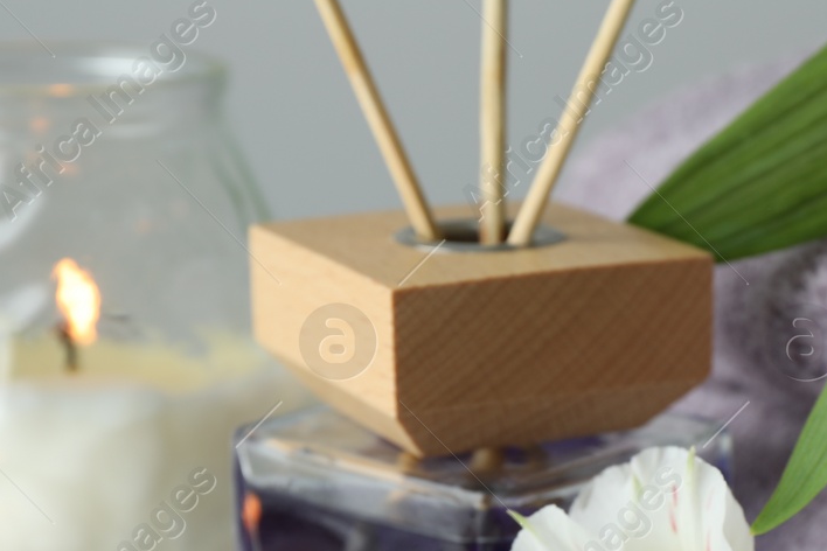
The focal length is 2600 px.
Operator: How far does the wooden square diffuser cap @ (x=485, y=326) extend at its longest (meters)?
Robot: I make the wooden square diffuser cap @ (x=485, y=326) about 0.067 meters.
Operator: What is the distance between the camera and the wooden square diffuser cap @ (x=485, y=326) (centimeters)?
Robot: 37.6 centimeters from the camera.
